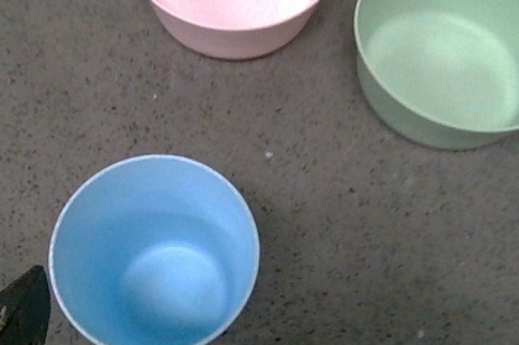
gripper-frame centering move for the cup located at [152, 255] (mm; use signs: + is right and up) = (-47, -120)
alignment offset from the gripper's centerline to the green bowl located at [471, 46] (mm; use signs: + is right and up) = (136, -50)
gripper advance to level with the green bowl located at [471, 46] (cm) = 25.9
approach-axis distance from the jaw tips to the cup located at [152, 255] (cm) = 15.0
